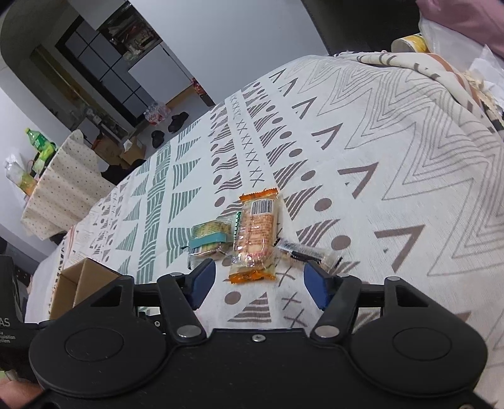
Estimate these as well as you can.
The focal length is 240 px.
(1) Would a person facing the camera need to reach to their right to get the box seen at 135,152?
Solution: yes
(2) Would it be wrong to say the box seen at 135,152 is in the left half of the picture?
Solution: no
